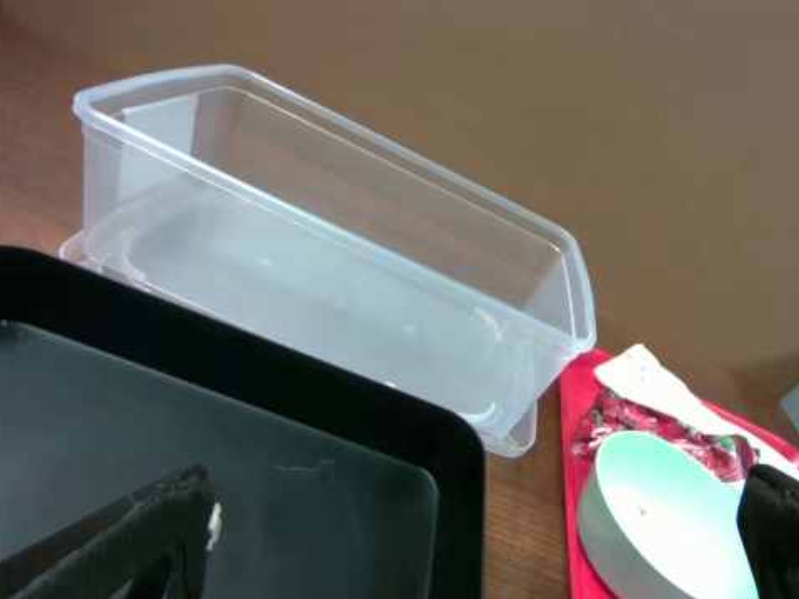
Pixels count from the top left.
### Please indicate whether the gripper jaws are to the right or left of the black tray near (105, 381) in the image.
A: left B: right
B

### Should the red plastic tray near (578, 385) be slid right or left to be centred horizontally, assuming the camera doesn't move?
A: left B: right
A

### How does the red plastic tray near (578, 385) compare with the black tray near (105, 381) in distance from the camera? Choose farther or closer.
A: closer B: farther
B

